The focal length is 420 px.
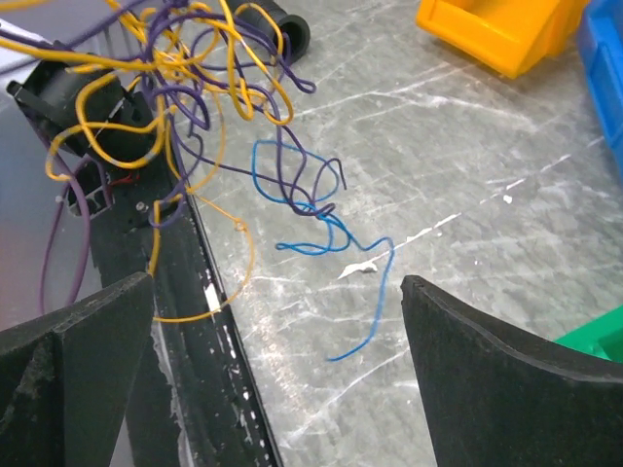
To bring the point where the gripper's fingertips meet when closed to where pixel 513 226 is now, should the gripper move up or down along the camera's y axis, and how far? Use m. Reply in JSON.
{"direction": "up", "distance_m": 0.024}

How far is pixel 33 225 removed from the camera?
0.510 m

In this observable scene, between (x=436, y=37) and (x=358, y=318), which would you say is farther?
(x=436, y=37)

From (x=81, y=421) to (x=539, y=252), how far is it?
0.325 metres

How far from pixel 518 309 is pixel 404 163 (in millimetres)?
157

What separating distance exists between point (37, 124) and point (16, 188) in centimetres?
22.8

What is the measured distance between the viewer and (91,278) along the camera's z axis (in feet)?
1.464

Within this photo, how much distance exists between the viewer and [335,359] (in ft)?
1.117

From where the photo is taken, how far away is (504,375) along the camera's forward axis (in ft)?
0.259

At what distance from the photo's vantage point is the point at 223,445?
13.29 inches

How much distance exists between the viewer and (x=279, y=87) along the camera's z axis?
465 millimetres

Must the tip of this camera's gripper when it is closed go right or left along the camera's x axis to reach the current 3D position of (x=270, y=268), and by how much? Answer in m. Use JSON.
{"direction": "left", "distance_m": 0.026}

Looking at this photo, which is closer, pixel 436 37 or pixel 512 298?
pixel 512 298

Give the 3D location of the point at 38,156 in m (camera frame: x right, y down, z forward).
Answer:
(-0.379, -0.107, 0.563)

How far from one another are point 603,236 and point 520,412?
305mm

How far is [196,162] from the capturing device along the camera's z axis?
0.467 m

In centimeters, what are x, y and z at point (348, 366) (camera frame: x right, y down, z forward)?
(2.9, 10.5, 33.5)

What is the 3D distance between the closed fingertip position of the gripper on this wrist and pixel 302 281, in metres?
0.229

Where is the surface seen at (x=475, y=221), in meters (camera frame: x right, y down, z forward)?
(0.134, -0.010, 0.351)

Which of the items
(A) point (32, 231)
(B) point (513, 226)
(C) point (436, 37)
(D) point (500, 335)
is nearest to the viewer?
(D) point (500, 335)

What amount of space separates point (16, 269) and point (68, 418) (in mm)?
500

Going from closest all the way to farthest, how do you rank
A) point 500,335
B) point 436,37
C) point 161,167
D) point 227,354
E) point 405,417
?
point 500,335 < point 405,417 < point 227,354 < point 436,37 < point 161,167

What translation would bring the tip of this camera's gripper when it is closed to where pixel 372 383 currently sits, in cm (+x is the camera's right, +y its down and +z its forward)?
(5.9, 9.7, 17.6)

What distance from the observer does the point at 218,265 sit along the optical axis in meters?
0.409

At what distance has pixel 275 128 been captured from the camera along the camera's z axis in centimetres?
45.7

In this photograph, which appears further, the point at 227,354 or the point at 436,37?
the point at 436,37

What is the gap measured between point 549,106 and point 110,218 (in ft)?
1.492
